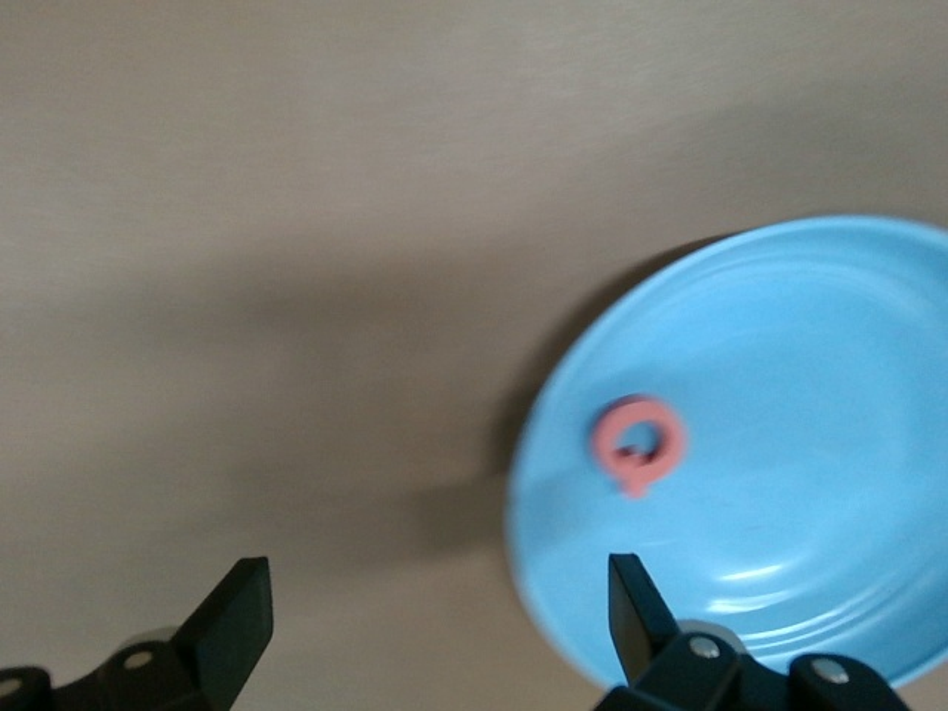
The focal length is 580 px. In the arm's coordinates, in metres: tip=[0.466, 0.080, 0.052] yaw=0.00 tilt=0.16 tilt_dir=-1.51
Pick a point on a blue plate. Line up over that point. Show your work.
Blue plate: pixel (791, 341)
Where the gripper would land: (446, 473)
Offset right in the picture ≈ 0.123 m
Offset up in the picture ≈ 0.052 m
Picture right, in the arm's axes = (cos(yaw), sin(yaw)) = (cos(0.00), sin(0.00)) = (1.000, 0.000)
Picture up, in the arm's axes = (-sin(yaw), cos(yaw)) = (0.000, 1.000)
Move = offset right × picture right + offset up × picture up = 0.123 × (1.000, 0.000) + 0.052 × (0.000, 1.000) = (0.123, 0.052) m
Goal = tip + move = (0.466, 0.080) + (0.123, 0.052) = (0.589, 0.132) m
Length of the move = √(0.123² + 0.052²) = 0.134 m
Already lined up (within 0.02 m)? 0.134 ≥ 0.02, so no
